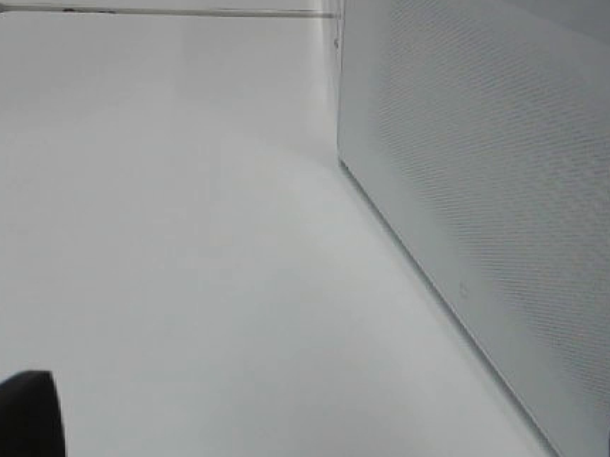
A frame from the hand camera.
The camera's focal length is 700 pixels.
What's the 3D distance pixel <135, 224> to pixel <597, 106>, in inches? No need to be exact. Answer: 13 in
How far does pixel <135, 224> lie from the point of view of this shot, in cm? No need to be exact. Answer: 50 cm
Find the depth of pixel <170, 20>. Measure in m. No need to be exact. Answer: 0.69 m
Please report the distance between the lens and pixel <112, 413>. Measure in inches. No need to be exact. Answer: 16 in
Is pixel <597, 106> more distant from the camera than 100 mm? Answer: yes
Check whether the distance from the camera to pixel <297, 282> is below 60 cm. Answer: yes
